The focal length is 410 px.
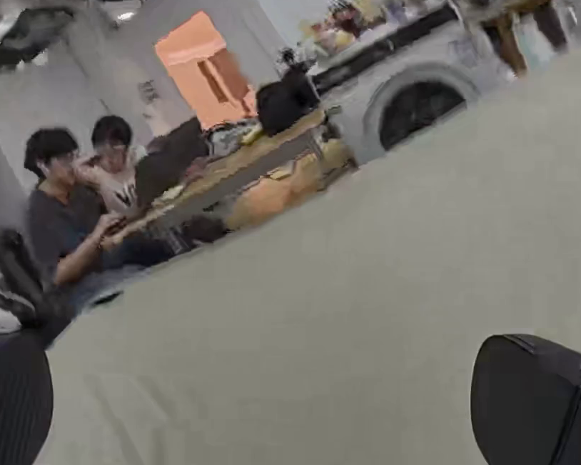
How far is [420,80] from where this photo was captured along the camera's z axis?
129.1 centimetres

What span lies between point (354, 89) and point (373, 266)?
850 mm

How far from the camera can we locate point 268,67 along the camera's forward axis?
5936 millimetres

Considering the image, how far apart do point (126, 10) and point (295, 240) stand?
6.477m

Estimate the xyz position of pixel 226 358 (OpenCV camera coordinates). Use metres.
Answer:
(-0.107, 0.222, 0.691)

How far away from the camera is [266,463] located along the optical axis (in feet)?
1.464

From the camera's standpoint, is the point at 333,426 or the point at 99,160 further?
the point at 99,160

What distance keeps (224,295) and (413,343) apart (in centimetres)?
52.9

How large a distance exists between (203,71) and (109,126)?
4.826 m

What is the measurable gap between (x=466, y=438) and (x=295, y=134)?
1072 mm

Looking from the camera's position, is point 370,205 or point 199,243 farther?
point 199,243

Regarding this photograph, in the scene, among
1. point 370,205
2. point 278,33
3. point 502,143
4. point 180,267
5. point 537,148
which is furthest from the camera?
point 278,33

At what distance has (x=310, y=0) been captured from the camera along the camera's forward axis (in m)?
7.294

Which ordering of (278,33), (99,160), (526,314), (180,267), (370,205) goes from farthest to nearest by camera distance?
(278,33) → (99,160) → (180,267) → (370,205) → (526,314)

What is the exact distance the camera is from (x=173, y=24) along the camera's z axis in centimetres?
570.3

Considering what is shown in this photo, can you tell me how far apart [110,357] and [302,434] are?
65.0cm

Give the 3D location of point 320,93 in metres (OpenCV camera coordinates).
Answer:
(0.112, -0.488, 1.373)

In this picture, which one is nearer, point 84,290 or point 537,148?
point 537,148

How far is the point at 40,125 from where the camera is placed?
4.867m

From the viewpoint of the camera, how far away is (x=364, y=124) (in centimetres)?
140.1

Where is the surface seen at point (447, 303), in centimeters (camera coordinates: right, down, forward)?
(20.4, 9.8, 50.8)

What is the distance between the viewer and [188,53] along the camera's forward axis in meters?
5.970

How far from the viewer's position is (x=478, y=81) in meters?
1.265
